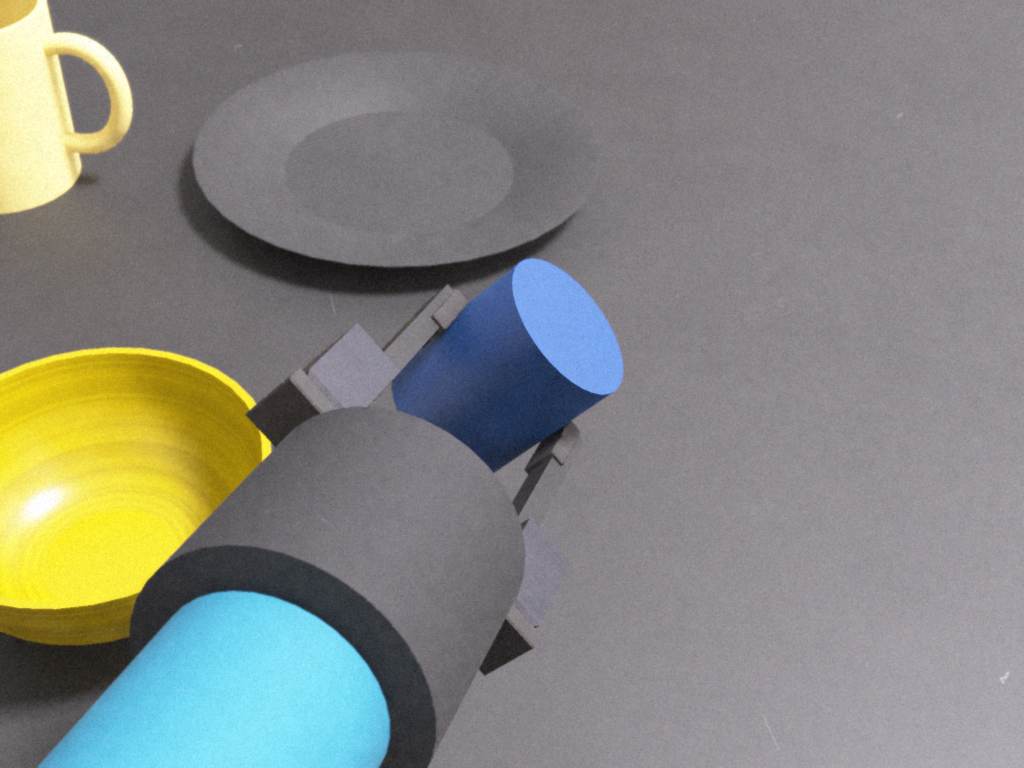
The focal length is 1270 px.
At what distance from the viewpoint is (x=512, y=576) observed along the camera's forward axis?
29.5cm

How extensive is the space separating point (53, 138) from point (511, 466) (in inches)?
11.82

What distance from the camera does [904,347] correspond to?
588mm

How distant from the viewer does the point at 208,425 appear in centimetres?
48.7

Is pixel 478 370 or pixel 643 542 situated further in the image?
pixel 643 542

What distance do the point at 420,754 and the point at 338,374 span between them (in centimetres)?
10.0

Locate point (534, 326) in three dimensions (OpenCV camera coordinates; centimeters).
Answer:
(0.6, -1.6, 36.4)

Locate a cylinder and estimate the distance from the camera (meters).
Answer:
(514, 364), 0.364 meters

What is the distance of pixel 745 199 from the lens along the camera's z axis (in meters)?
0.676

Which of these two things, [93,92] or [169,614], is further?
[93,92]

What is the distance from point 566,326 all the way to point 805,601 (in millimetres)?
166

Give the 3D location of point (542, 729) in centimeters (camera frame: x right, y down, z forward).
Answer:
(1.0, 11.7, 42.8)

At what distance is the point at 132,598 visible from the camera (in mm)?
398

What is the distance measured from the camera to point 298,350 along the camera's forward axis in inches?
22.39

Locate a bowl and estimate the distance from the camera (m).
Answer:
[108,481], 0.494 m

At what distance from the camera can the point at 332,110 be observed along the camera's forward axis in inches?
28.12

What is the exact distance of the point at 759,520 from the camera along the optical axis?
0.503 m

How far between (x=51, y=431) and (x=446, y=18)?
441 mm

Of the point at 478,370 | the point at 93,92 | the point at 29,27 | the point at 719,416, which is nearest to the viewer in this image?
the point at 478,370
